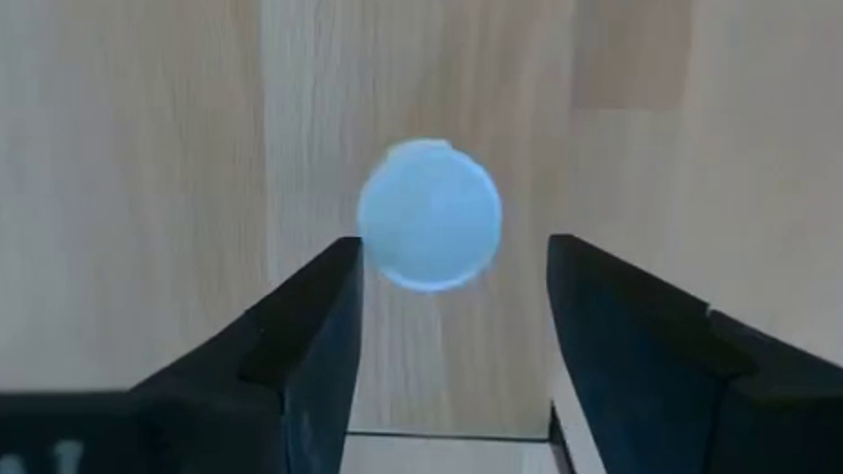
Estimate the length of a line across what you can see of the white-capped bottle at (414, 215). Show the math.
Real span ~ 2.6 cm
Edge pixels: (357, 215), (502, 215)
Span in the image = 502 - 357 = 145 px
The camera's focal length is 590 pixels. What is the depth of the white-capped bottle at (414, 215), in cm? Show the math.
Depth = focal length * real span / span in the image = 590 * 2.6 / 145 = 10.6 cm
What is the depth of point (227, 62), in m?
0.171
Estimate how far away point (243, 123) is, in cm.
17.3
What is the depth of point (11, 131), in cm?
17.8
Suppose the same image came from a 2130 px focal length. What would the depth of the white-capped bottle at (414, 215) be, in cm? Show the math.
Depth = focal length * real span / span in the image = 2130 * 2.6 / 145 = 38.2 cm
